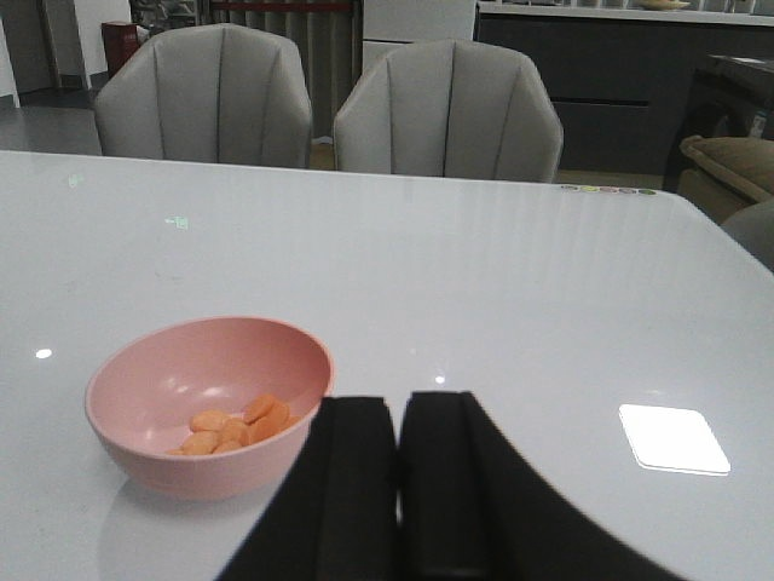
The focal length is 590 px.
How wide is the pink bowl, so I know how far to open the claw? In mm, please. ~124 millimeters.
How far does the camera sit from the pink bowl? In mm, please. ~387 millimeters.
